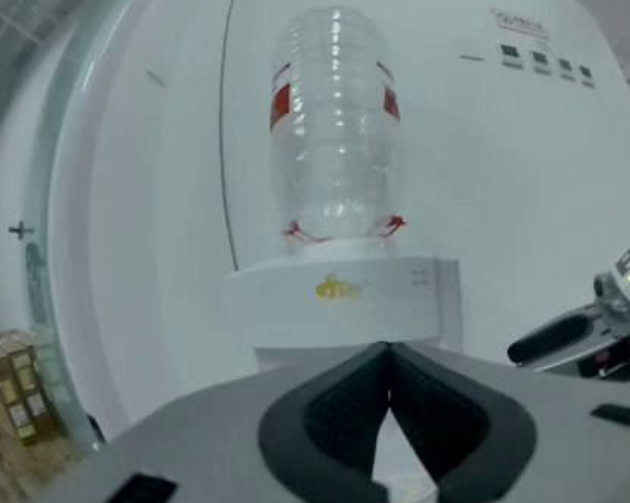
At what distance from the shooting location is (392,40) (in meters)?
0.498

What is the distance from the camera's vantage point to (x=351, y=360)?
9.6cm

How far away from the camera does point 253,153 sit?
0.582m

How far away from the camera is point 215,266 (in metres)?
0.613

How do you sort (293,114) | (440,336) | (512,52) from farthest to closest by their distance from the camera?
(512,52) → (293,114) → (440,336)

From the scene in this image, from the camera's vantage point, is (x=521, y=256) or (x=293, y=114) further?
(x=521, y=256)

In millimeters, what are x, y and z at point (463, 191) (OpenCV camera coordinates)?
(368, -153, 481)

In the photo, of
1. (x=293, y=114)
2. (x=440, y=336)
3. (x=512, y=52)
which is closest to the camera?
(x=440, y=336)

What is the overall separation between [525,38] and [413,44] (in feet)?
1.582

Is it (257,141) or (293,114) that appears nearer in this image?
(293,114)

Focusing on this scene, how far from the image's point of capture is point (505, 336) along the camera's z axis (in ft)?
1.534

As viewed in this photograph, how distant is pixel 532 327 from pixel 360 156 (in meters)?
0.665

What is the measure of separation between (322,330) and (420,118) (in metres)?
0.562

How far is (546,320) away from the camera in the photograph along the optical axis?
43.4 cm

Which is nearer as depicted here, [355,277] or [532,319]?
[355,277]

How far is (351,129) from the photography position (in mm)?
318

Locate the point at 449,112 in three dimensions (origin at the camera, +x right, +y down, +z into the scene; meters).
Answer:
(0.345, -0.381, 0.476)

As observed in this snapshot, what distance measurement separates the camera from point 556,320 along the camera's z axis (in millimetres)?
157

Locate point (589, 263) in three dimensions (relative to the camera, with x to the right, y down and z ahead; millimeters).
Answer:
(839, 63, 388)

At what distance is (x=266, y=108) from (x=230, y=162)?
0.177 meters

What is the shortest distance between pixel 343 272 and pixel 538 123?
30.13 inches

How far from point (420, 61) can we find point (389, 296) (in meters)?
0.682

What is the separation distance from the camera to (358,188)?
0.351 meters
